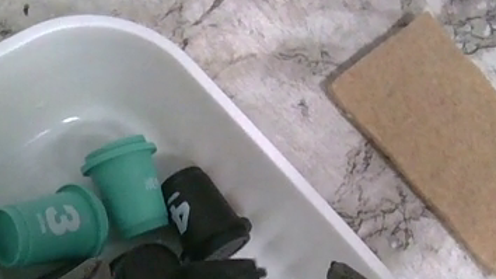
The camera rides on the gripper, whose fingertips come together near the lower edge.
Query: How far in the gripper's pointing direction does the brown card at (486, 173) lie beyond the fingertips in millimetres?
Result: 144 mm
Query: How far is the brown card at (486, 173) laterally from where the fingertips are in millimetres?
Result: Right by 165 mm
